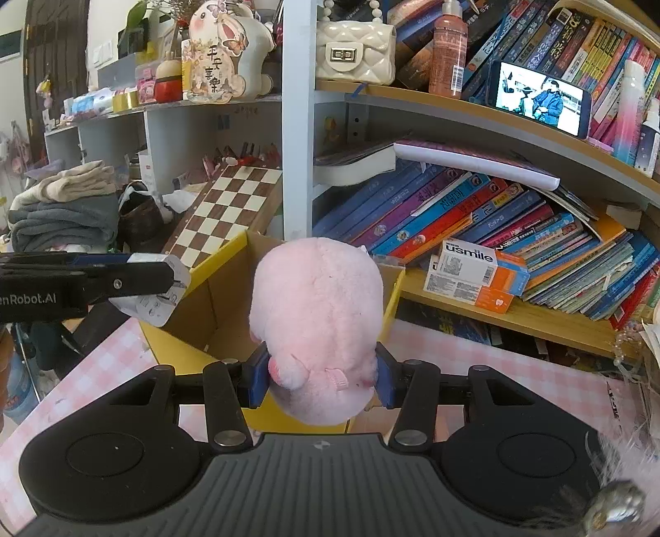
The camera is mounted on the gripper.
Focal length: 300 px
Farther one, the round pink plush toy at (316, 318) or the white box at (159, 309)?
white box
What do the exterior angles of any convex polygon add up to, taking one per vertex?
They always add up to 360 degrees.
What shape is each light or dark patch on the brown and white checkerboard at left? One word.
Square
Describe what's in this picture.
A black gripper holds a fluffy pink plush over an open yellow box on a checked cloth, with shelves of leaning books behind.
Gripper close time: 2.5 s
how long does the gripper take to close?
2.5 s
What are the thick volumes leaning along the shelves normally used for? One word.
Reading
In three-dimensional space, how far apart are the lit screen at (538, 97) and the round pink plush toy at (316, 318), in inches? Number only.
16
Depth to the pink-and-white checked cloth at (103, 368), please. Answer in inches. Number only.
14
